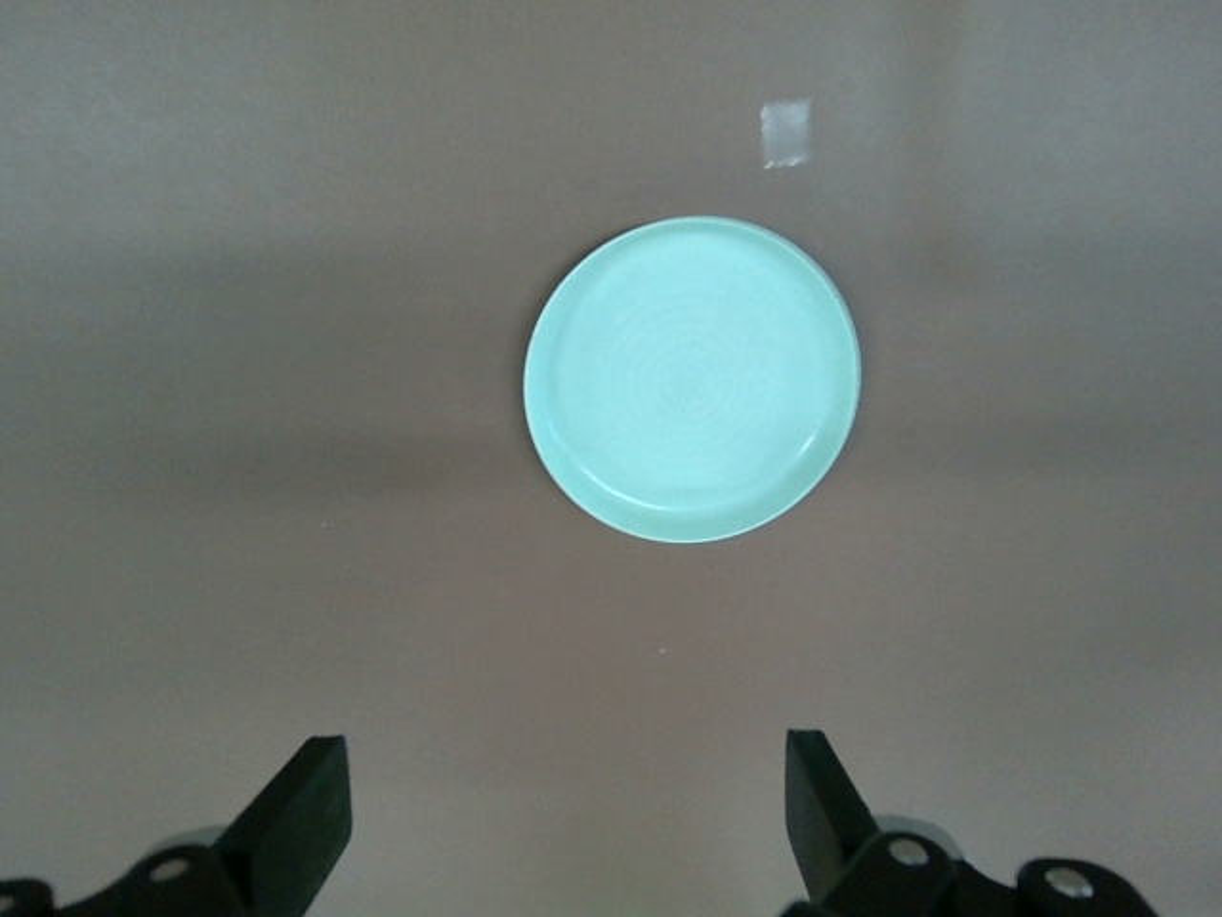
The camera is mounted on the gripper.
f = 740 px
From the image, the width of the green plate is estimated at 0.186 m.
